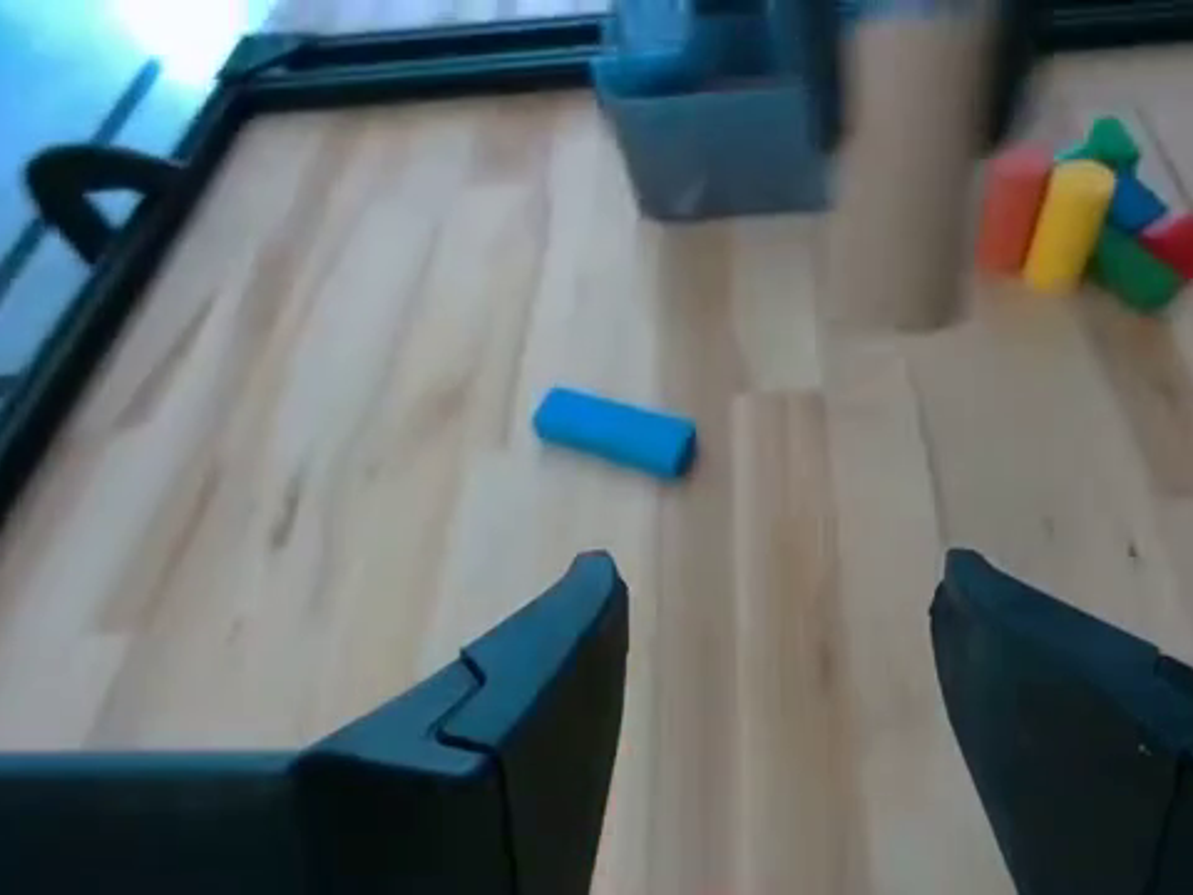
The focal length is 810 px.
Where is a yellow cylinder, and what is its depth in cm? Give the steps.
Location: (1079, 195)
Opposite edges: (1046, 292), (1089, 162)
Size in the image = √((1089 − 1046)² + (292 − 162)²) = 137 px
True size ≈ 6.7 cm
Depth = focal length × true size ÷ size in the image = 810 × 6.7 ÷ 137 = 39.6 cm
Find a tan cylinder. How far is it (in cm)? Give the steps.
Location: (920, 48)
Opposite edges: (842, 156), (973, 169)
Size in the image = √((973 − 842)² + (169 − 156)²) = 132 px
True size ≈ 2.6 cm
Depth = focal length × true size ÷ size in the image = 810 × 2.6 ÷ 132 = 16.0 cm
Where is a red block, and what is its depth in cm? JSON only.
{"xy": [1179, 237], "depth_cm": 41.1}
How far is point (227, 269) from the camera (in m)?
0.490
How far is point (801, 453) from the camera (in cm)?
37.4
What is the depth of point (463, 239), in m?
0.487
